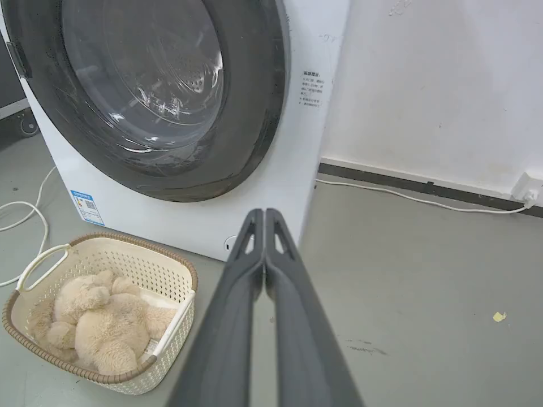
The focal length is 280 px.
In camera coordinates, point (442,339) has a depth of 24 inches.
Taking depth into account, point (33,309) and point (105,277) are 5 inches apart.
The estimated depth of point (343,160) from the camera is 40 inches.
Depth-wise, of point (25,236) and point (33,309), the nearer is point (33,309).
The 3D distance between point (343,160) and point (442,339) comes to 24 inches.
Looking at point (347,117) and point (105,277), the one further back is point (347,117).
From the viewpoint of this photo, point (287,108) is 16 inches away.
